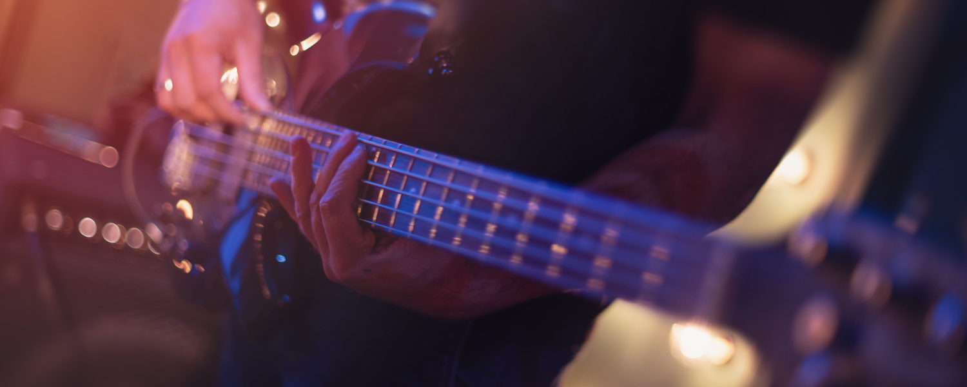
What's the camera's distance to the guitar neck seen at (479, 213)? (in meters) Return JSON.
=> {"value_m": 0.477}
